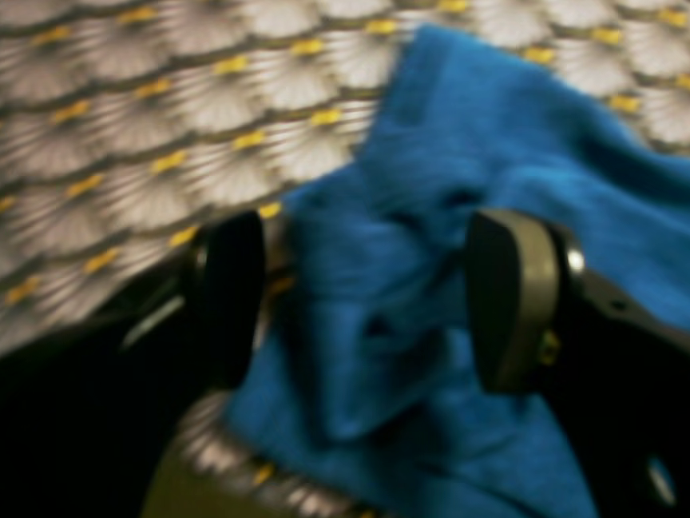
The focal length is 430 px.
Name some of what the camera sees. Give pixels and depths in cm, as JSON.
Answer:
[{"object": "T-shirt", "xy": [491, 132], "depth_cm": 16.0}]

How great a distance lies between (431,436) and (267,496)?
6.0 cm

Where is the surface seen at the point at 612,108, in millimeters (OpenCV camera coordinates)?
(104, -59, 163)

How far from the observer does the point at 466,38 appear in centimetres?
16.0

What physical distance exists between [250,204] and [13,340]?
0.302 feet

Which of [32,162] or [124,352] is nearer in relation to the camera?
[124,352]

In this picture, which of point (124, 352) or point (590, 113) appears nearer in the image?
point (124, 352)

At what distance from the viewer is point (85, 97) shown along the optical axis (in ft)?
0.53

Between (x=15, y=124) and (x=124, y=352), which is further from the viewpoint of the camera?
(x=15, y=124)

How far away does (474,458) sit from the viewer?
5.70 inches

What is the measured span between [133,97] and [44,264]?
0.07 m

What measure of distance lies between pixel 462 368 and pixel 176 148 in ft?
0.42

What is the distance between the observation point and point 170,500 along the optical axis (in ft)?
0.49

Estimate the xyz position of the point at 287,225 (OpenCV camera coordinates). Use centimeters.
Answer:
(-2.0, -1.2, 15.5)

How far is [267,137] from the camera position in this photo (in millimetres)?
161

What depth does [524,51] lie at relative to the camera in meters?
0.16

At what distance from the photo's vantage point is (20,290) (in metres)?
0.16

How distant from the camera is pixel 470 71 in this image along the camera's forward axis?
15.9cm
